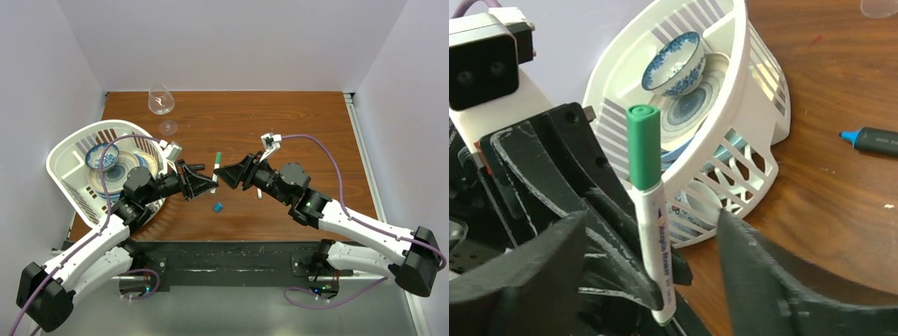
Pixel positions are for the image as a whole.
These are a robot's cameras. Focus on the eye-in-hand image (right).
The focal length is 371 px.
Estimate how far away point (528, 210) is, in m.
0.196
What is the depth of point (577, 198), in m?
0.193
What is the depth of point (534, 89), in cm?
22.9
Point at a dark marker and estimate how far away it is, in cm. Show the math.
Location: (891, 142)
Opposite edges: (887, 155), (891, 131)
Size in the image = √((891 - 887)² + (155 - 131)²) = 24 px
Physical size ≈ 2.4 cm
Depth = focal length · physical size / size in the image = 371 · 2.4 / 24 = 37.1 cm
